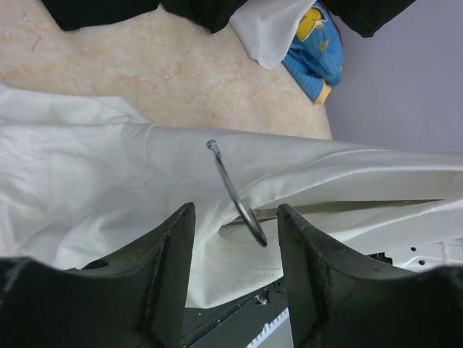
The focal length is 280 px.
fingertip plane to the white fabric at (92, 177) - 7.3 centimetres.
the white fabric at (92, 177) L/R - Left.
